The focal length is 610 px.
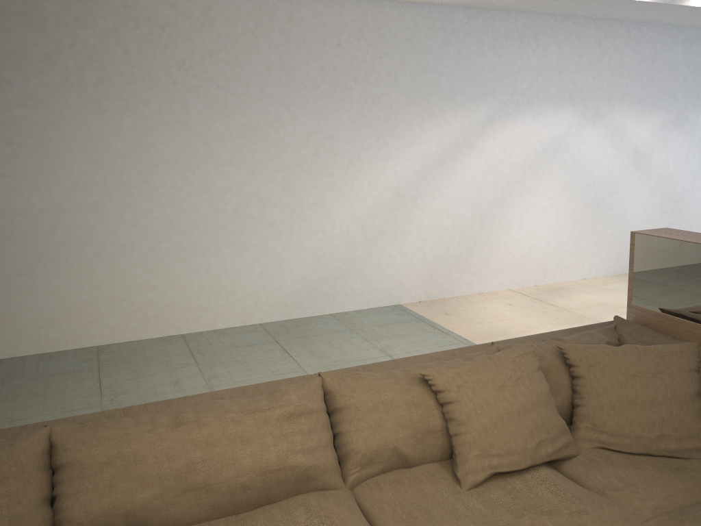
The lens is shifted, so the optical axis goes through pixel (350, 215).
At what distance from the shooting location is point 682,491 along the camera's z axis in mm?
1785

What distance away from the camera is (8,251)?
3960 mm

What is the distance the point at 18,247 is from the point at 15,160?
570 mm

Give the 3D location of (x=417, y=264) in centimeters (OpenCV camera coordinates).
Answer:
(58, 42, 522)

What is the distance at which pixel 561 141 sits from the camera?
5.70 metres

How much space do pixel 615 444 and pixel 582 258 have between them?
426 cm

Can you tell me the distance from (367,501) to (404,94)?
372 centimetres

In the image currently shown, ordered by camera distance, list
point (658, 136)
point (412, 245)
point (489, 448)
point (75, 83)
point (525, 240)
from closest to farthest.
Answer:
point (489, 448) → point (75, 83) → point (412, 245) → point (525, 240) → point (658, 136)

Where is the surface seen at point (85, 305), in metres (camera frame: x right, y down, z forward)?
(-1.83, 0.63, 4.19)

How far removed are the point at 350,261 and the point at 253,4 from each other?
83.2 inches

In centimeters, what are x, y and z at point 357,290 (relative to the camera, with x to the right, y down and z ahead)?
(5, 62, 502)

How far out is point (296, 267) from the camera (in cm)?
478

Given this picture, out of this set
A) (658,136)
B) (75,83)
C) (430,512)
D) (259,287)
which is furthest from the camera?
(658,136)

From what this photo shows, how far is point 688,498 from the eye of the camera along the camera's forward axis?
1765 millimetres

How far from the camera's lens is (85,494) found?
1.55 metres

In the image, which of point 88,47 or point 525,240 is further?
point 525,240

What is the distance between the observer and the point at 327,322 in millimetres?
4717

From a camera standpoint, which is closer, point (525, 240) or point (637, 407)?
point (637, 407)

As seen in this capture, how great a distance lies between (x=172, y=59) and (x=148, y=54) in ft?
0.54

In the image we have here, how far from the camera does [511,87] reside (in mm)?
5399

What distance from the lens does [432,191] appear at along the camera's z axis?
5.19 meters

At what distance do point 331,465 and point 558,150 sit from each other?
460 cm

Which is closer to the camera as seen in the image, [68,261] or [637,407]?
[637,407]
